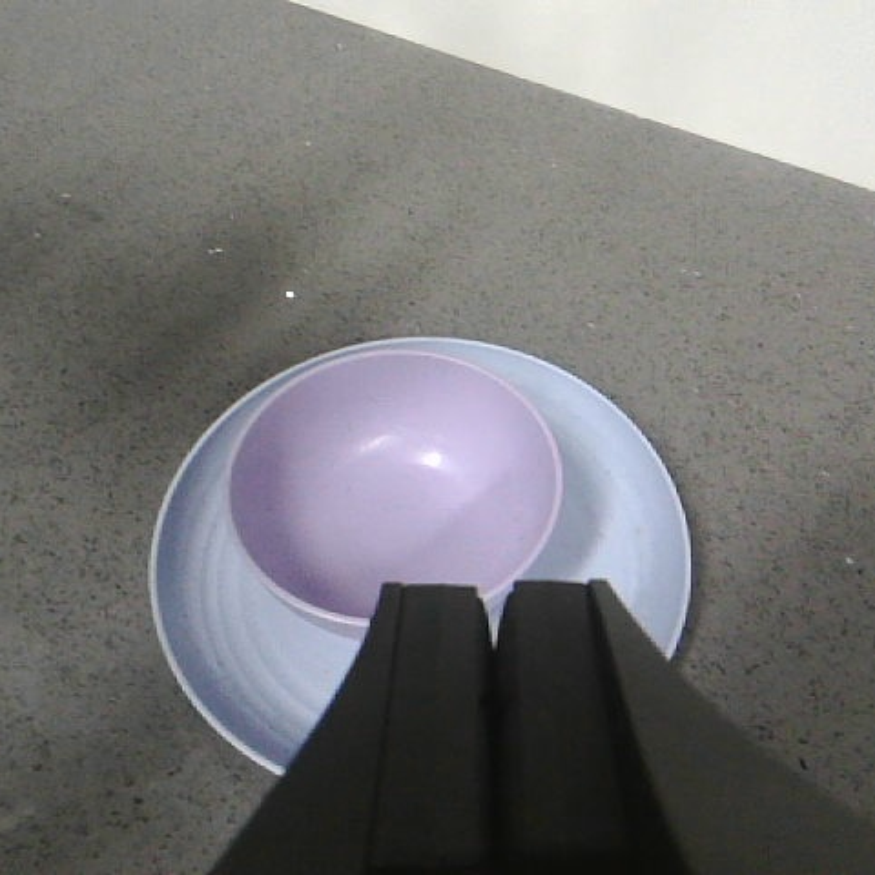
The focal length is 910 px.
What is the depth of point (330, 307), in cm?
50.6
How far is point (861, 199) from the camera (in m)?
0.600
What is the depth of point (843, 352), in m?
0.506
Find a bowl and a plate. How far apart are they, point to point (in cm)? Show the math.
Bowl: pixel (403, 465), depth ≈ 41.8 cm
Plate: pixel (261, 673), depth ≈ 35.7 cm
Gap in the image plane ≈ 9.2 cm
Depth gap = 41.8 − 35.7 = 6.1 cm
Straight-line distance = √(gap in the image plane² + depth gap²) = √(9.2² + 6.1²) = 11.0 cm
